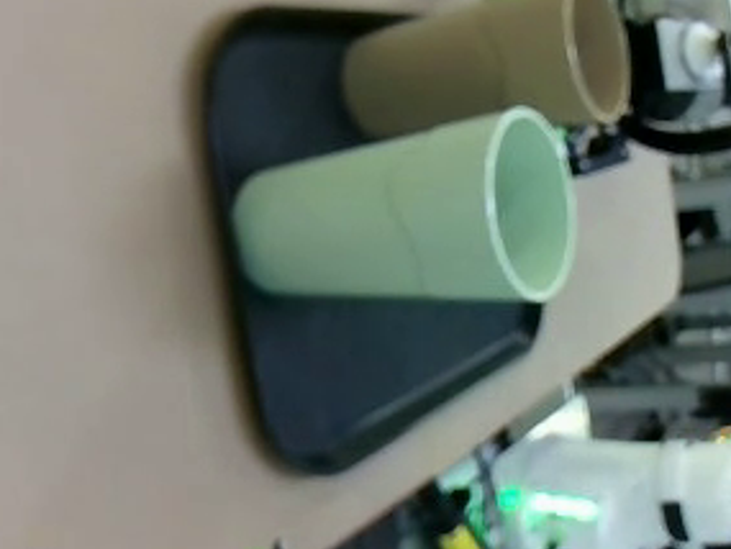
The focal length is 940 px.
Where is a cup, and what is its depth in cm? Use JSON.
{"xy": [455, 211], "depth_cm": 39.0}
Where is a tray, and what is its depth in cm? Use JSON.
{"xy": [347, 370], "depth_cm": 54.7}
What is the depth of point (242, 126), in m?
0.486
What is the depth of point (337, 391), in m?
0.536
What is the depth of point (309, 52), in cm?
54.3
